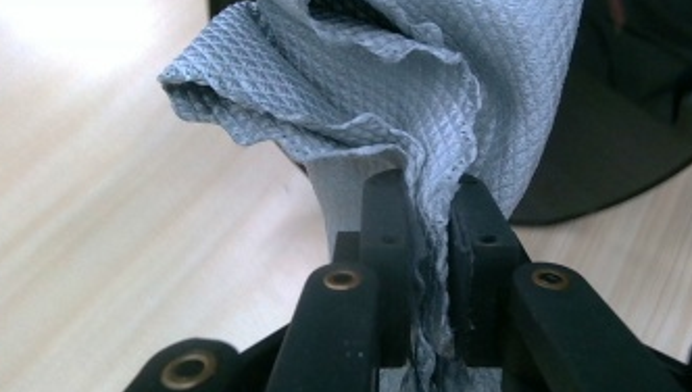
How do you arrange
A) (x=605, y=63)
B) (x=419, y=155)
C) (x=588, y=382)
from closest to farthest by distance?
(x=588, y=382) → (x=419, y=155) → (x=605, y=63)

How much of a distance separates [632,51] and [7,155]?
307 mm

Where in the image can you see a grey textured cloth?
(384, 65)

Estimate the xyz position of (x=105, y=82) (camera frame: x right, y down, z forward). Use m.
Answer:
(-0.143, -0.068, 0.277)

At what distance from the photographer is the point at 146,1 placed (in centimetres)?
30.4

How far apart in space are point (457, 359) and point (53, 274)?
0.728ft

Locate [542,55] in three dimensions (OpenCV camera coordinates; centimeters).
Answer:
(3.9, -2.8, 8.5)

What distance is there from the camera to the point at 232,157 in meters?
0.258

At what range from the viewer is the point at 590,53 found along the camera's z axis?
15.4cm

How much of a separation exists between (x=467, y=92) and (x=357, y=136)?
25 millimetres

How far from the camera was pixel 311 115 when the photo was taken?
0.321 ft

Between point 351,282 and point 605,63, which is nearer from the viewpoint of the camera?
point 351,282

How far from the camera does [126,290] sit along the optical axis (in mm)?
230

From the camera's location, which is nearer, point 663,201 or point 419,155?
point 419,155

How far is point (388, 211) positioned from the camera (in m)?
0.085

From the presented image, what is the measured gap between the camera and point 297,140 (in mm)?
100

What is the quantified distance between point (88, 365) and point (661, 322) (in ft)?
0.909

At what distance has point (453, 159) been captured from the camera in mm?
93
